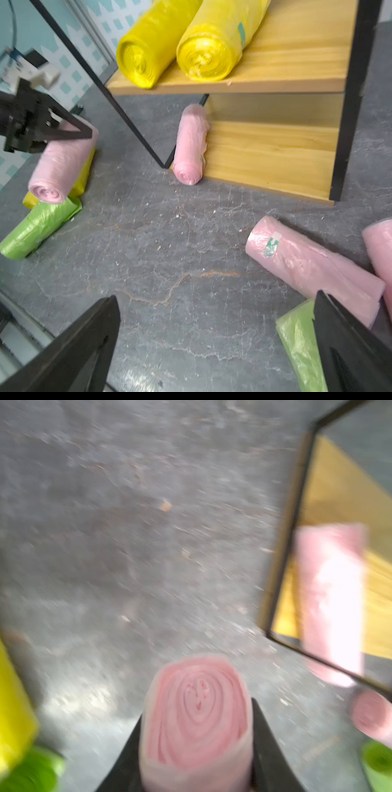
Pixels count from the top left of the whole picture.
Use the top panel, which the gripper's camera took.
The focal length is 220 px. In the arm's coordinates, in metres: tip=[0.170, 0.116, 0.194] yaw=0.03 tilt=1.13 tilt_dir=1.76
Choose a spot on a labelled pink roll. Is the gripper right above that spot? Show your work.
Labelled pink roll: at (311, 268)
Spot straight below the gripper: (266, 346)
Offset right in the image ~ 0.058 m
Offset up in the image ~ 0.057 m
Image right, in the arm's axes = (cos(yaw), sin(yaw)) = (cos(0.03), sin(0.03)) = (1.000, 0.030)
Image up, in the arm's axes = (-sin(yaw), cos(yaw)) = (-0.030, 1.000)
Move = offset right * image right + offset up * image up = 0.058 * (1.000, 0.030) + 0.057 * (-0.030, 1.000) = (0.056, 0.059) m
Goal = tip + move = (0.170, 0.116) + (0.056, 0.059) = (0.226, 0.175) m
Length of the move = sqrt(0.056**2 + 0.059**2) = 0.081 m
Lined up (within 0.02 m)? 0.081 >= 0.02, so no
